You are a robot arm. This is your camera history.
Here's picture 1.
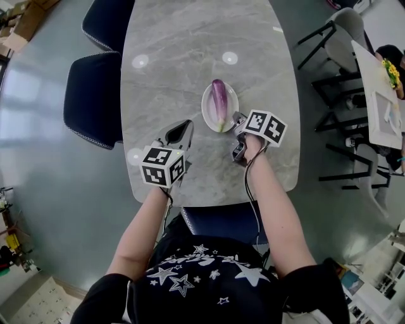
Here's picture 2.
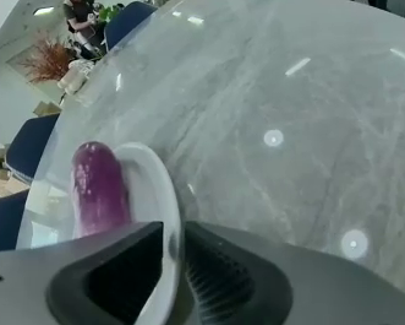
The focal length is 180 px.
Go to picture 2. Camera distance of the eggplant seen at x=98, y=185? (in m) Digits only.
0.130
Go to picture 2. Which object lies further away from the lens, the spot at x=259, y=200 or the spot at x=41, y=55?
spot at x=41, y=55
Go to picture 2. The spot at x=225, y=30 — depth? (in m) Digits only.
0.236
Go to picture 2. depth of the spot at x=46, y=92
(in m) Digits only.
3.899
